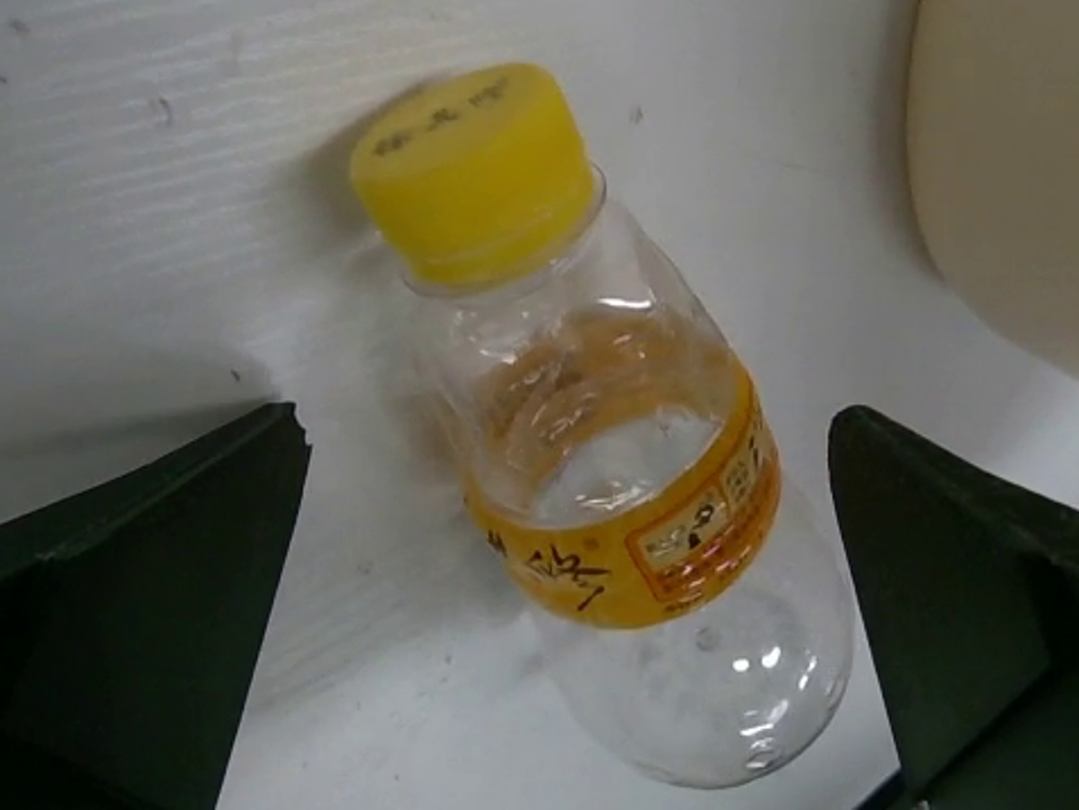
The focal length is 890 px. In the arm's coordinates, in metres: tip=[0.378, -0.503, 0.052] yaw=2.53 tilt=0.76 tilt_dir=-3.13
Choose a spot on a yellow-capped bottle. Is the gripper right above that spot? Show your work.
Yellow-capped bottle: pixel (686, 584)
Where the gripper would land: (564, 421)
Gap right in the image: about 0.005 m
Gap up in the image: about -0.021 m
Image right, in the arm's axes = (cos(yaw), sin(yaw)) = (cos(2.53), sin(2.53)) = (-0.819, 0.574)
Image up, in the arm's axes = (-sin(yaw), cos(yaw)) = (-0.574, -0.819)
Move = gap right * image right + gap up * image up = 0.005 * (-0.819, 0.574) + (-0.021) * (-0.574, -0.819) = (0.008, 0.020) m
Target = tip + move = (0.378, -0.503) + (0.008, 0.020) = (0.386, -0.483) m
Distance to move = sqrt(0.008^2 + 0.020^2) = 0.022 m
Lined up (within 0.02 m)? 0.022 >= 0.02, so no
